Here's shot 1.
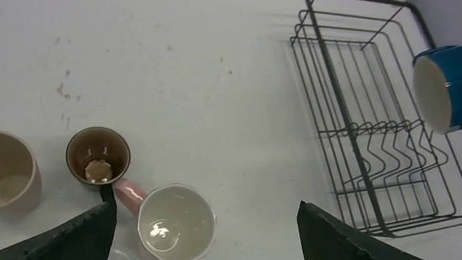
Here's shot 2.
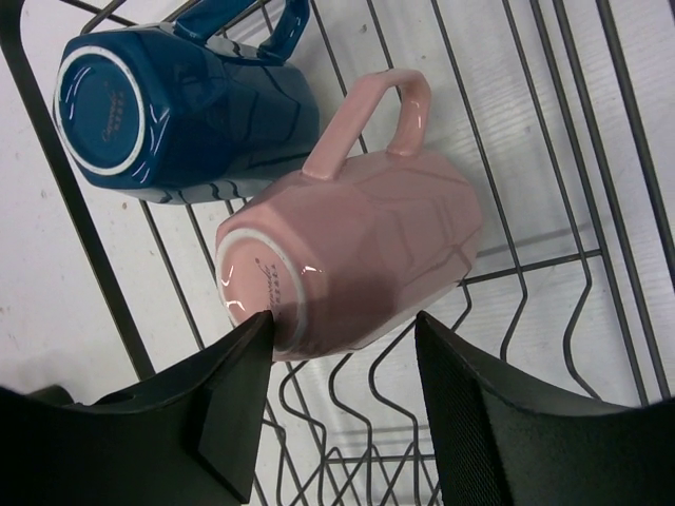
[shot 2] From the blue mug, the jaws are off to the right as seen in the photo.
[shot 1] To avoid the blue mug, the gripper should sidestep left.
